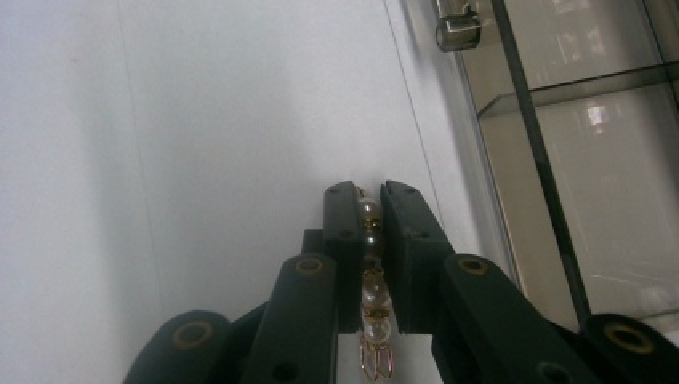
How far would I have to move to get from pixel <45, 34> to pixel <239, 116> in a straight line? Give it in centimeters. 7.4
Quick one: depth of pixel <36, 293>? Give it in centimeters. 10.7
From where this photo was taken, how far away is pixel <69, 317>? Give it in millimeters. 107
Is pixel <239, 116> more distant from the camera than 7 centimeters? Yes.
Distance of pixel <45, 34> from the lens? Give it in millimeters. 119
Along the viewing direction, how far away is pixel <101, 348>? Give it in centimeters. 10.6
